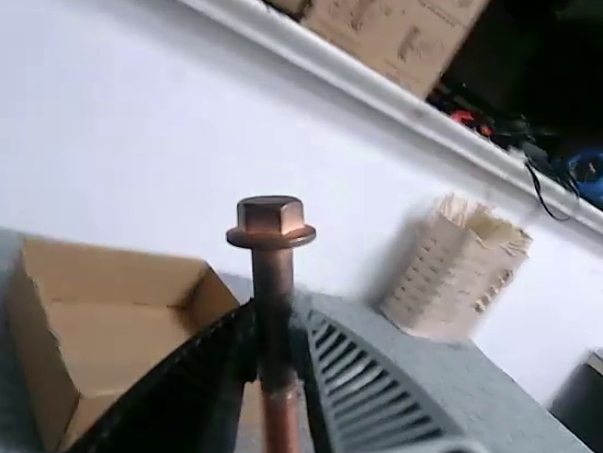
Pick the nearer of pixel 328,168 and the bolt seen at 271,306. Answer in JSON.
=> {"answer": "bolt seen at 271,306"}
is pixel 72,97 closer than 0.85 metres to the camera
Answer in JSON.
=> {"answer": true}
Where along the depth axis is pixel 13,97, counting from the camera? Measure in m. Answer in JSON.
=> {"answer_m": 0.394}
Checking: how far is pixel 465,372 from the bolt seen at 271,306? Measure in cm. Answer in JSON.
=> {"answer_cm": 58.5}
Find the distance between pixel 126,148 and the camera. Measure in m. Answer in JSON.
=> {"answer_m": 0.454}
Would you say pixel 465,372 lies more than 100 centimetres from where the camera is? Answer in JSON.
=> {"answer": false}
